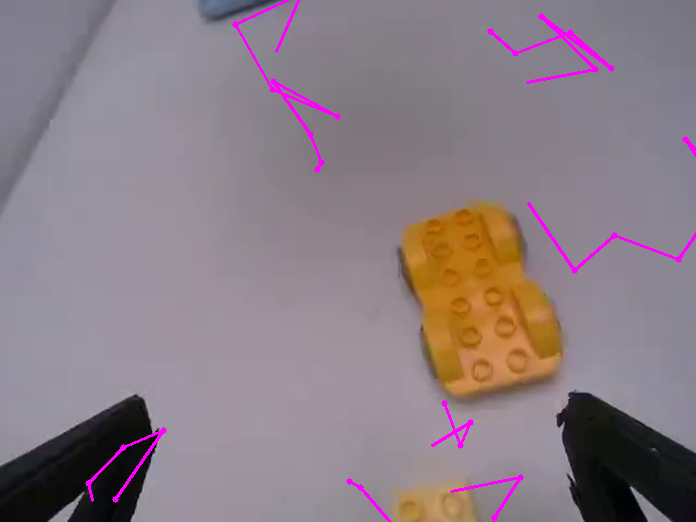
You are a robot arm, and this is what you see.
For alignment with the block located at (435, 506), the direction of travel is right.
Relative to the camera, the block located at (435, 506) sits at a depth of 7 inches.
